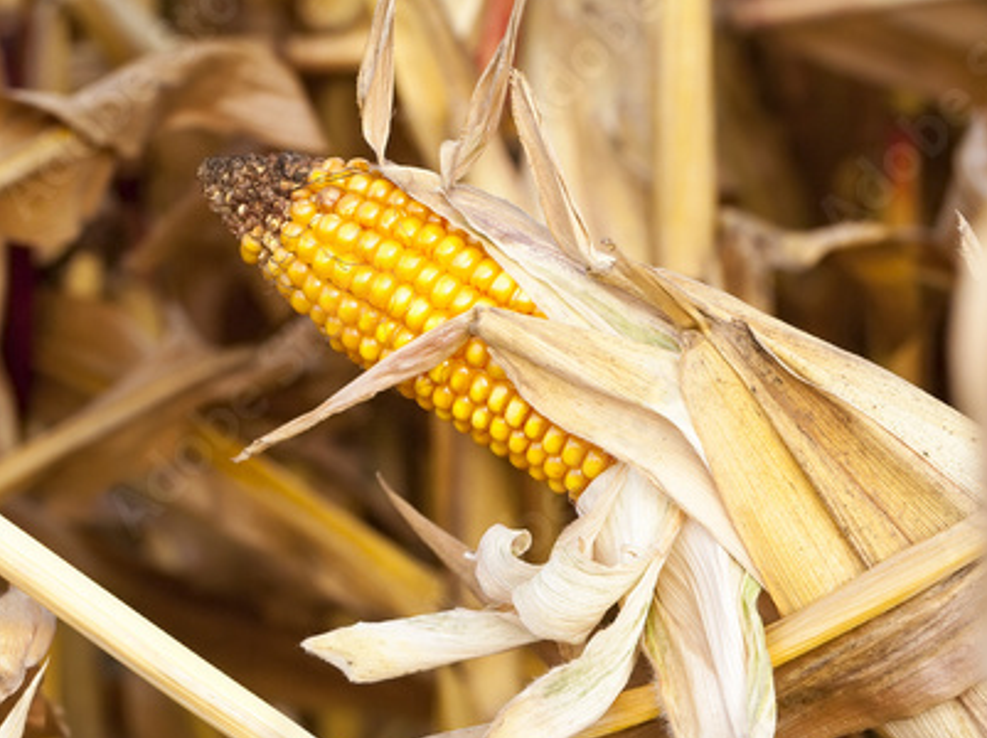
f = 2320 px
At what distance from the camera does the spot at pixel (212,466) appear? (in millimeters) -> 845 millimeters
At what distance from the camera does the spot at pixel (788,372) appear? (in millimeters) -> 581 millimeters
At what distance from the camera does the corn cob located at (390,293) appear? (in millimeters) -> 605 millimeters
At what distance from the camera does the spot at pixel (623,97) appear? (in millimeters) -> 826 millimeters
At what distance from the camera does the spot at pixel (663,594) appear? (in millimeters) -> 598 millimeters
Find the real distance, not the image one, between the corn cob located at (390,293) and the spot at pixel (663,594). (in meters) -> 0.106 meters
